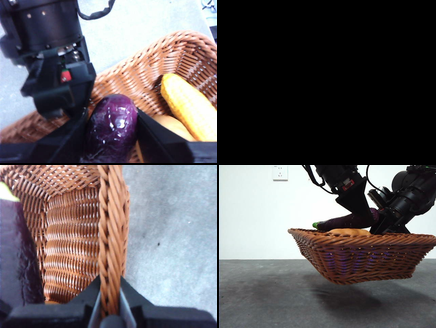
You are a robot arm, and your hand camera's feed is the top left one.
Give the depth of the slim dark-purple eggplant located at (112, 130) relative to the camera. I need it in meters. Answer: 0.098m
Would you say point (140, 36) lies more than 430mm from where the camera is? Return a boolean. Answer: false
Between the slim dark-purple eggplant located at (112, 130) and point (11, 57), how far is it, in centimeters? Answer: 11.6cm
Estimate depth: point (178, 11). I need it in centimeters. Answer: 30.3cm
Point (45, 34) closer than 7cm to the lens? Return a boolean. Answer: false
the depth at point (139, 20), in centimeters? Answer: 31.5cm
